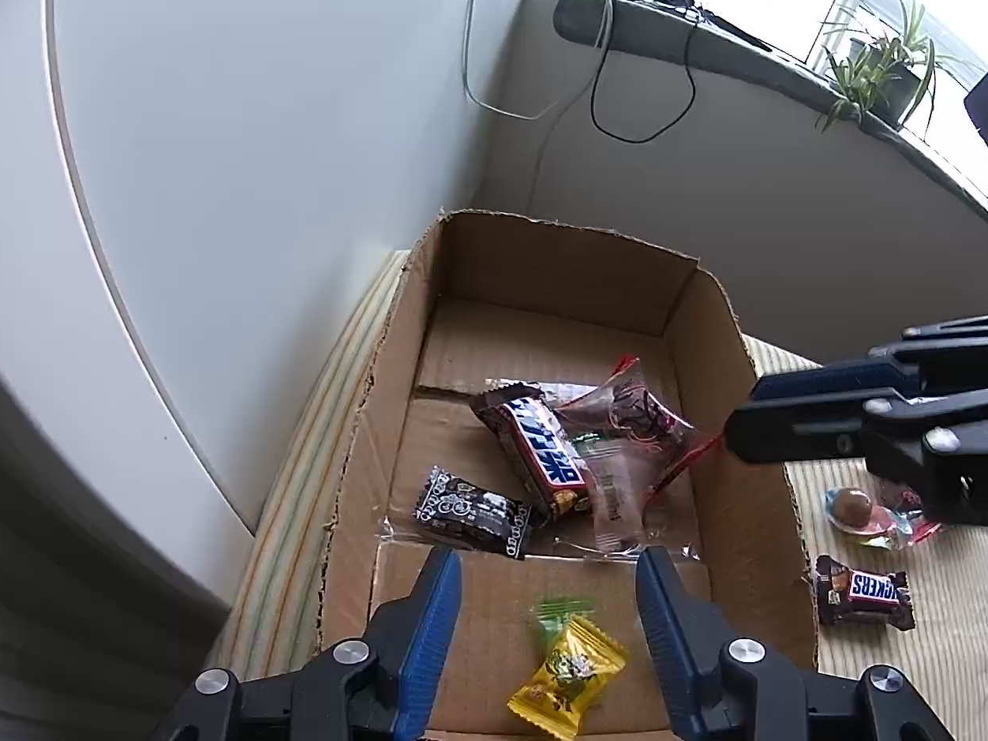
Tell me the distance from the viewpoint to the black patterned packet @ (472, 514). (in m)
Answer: 0.211
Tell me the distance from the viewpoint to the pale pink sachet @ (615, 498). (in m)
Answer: 0.222
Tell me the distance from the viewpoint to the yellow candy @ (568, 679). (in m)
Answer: 0.174
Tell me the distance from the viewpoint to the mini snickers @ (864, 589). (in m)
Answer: 0.229
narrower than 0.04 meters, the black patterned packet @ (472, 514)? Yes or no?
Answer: yes
